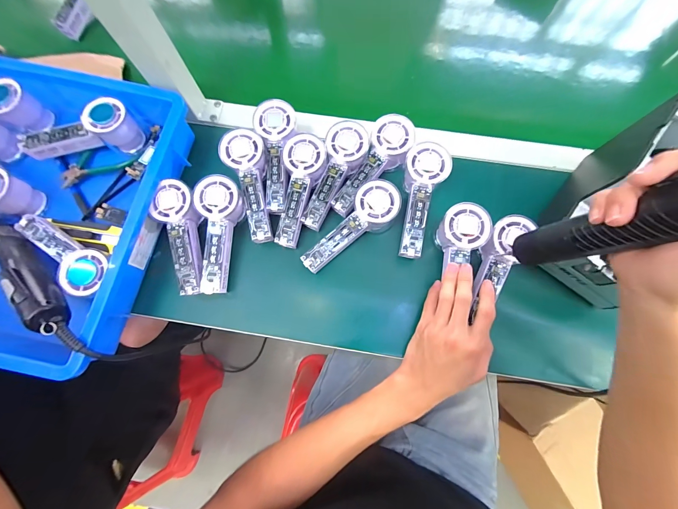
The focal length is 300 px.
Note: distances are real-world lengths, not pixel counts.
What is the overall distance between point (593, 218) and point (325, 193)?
0.278 metres

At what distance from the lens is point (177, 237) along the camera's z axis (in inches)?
14.88

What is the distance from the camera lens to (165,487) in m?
1.081

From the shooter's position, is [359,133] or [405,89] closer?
[359,133]

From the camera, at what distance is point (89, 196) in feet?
1.457

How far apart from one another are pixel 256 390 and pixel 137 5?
3.782 ft

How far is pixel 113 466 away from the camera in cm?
53.1

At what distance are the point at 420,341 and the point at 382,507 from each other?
21.7cm

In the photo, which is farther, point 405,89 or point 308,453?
point 405,89

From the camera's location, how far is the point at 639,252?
0.210m

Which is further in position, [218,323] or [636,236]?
[218,323]

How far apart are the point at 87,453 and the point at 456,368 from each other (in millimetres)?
611

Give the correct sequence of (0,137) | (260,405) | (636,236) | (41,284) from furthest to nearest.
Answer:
1. (260,405)
2. (0,137)
3. (41,284)
4. (636,236)

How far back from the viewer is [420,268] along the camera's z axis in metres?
0.416

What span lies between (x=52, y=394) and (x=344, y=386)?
0.441m

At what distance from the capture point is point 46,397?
434 millimetres

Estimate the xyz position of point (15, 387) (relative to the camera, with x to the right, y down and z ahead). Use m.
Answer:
(-0.437, 0.180, 0.401)

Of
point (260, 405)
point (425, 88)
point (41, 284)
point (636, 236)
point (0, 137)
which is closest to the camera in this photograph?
point (636, 236)

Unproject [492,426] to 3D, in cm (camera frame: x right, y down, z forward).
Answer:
(26.7, 29.9, 51.5)

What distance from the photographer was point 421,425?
50.5 cm

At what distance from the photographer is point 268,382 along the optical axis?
3.768ft

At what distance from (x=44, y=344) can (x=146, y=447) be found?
0.307 metres

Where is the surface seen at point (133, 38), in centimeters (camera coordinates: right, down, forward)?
(-23.4, -24.6, 33.7)
